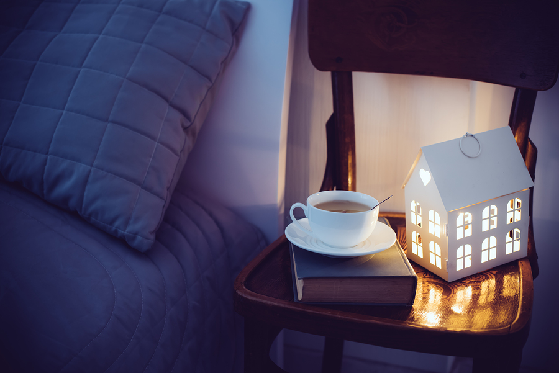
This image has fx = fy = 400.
What's larger, the white teacup or the white saucer? Tell me briefly. -> The white saucer, at its longest.
What depth does the camera see the house-shaped night light at? A rough figure will do. Tell me briefly. -> Somewhere near 540 mm.
Camera distance of the white saucer? A rough figure will do. Tell me briefly. -> Estimated at 535 mm.
How far is it from the white saucer at [358, 250] over to the book cover at [353, 278]? A rough figure will do. Tell me briefly. -> Around 45 mm, point to point.
